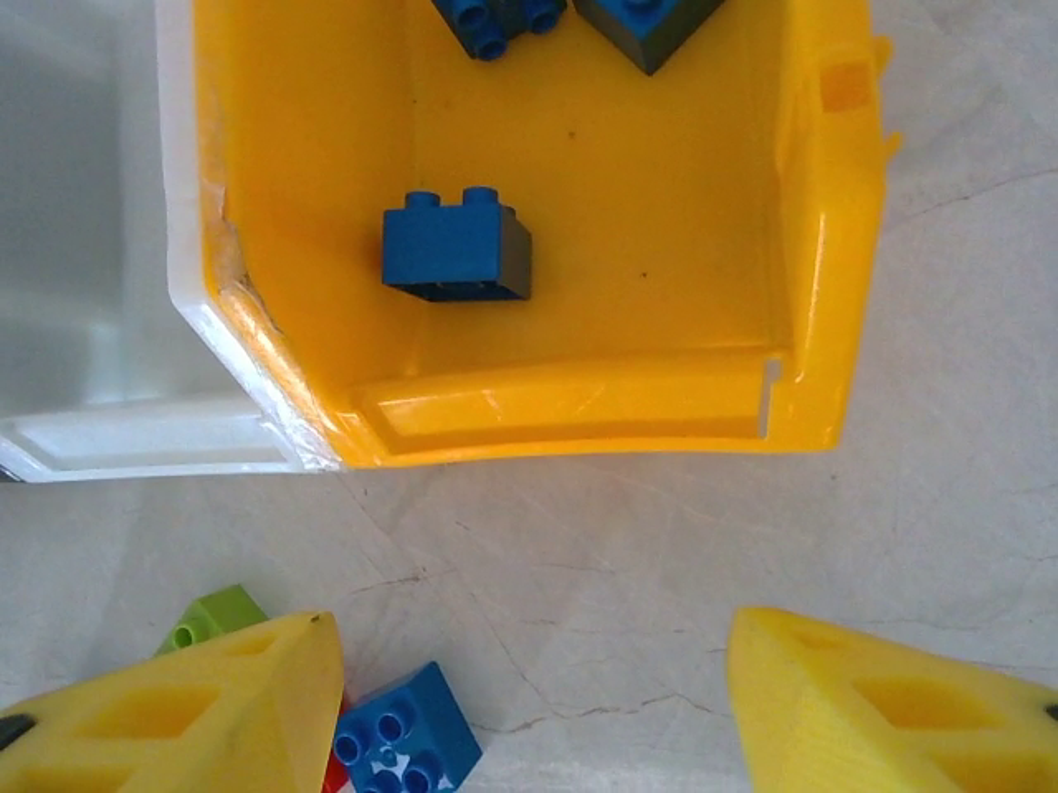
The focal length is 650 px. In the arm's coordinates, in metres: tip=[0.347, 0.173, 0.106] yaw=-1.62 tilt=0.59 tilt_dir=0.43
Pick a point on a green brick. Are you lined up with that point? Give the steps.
Green brick: pixel (228, 610)
Where the gripper would land: (628, 542)
Offset right in the image ~ -0.128 m
Offset up in the image ~ -0.026 m
Image right, in the arm's axes = (cos(yaw), sin(yaw)) = (cos(-1.62), sin(-1.62)) = (-0.049, -0.999)
Image up, in the arm's axes = (-sin(yaw), cos(yaw)) = (0.999, -0.049)
Move = offset right * image right + offset up * image up = -0.128 * (-0.049, -0.999) + (-0.026) * (0.999, -0.049) = (-0.020, 0.129) m
Target = tip + move = (0.347, 0.173) + (-0.020, 0.129) = (0.327, 0.302) m
Distance to move = sqrt((-0.020)**2 + 0.129**2) = 0.131 m
Lined up (within 0.02 m)? 0.131 >= 0.02, so no
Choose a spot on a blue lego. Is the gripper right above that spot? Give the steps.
Blue lego: pixel (405, 739)
Where the gripper would land: (628, 542)
Offset right in the image ~ -0.060 m
Offset up in the image ~ -0.054 m
Image right, in the arm's axes = (cos(yaw), sin(yaw)) = (cos(-1.62), sin(-1.62)) = (-0.049, -0.999)
Image up, in the arm's axes = (-sin(yaw), cos(yaw)) = (0.999, -0.049)
Move = offset right * image right + offset up * image up = -0.060 * (-0.049, -0.999) + (-0.054) * (0.999, -0.049) = (-0.051, 0.063) m
Target = tip + move = (0.347, 0.173) + (-0.051, 0.063) = (0.296, 0.236) m
Distance to move = sqrt((-0.051)**2 + 0.063**2) = 0.081 m
Lined up (within 0.02 m)? 0.081 >= 0.02, so no
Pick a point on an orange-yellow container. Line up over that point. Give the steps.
Orange-yellow container: pixel (696, 199)
Where the gripper would land: (628, 542)
Offset right in the image ~ 0.020 m
Offset up in the image ~ 0.092 m
Image right, in the arm's axes = (cos(yaw), sin(yaw)) = (cos(-1.62), sin(-1.62)) = (-0.049, -0.999)
Image up, in the arm's axes = (-sin(yaw), cos(yaw)) = (0.999, -0.049)
Move = offset right * image right + offset up * image up = 0.020 * (-0.049, -0.999) + 0.092 * (0.999, -0.049) = (0.091, -0.024) m
Target = tip + move = (0.347, 0.173) + (0.091, -0.024) = (0.438, 0.149) m
Distance to move = sqrt(0.091**2 + (-0.024)**2) = 0.094 m
Lined up to begin with (within 0.02 m)? 0.094 >= 0.02, so no
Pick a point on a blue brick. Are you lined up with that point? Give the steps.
Blue brick: pixel (648, 32)
Where the gripper would land: (628, 542)
Offset right in the image ~ 0.012 m
Offset up in the image ~ 0.128 m
Image right, in the arm's axes = (cos(yaw), sin(yaw)) = (cos(-1.62), sin(-1.62)) = (-0.049, -0.999)
Image up, in the arm's axes = (-sin(yaw), cos(yaw)) = (0.999, -0.049)
Move = offset right * image right + offset up * image up = 0.012 * (-0.049, -0.999) + 0.128 * (0.999, -0.049) = (0.127, -0.018) m
Target = tip + move = (0.347, 0.173) + (0.127, -0.018) = (0.474, 0.155) m
Distance to move = sqrt(0.127**2 + (-0.018)**2) = 0.128 m
Lined up (within 0.02 m)? 0.128 >= 0.02, so no
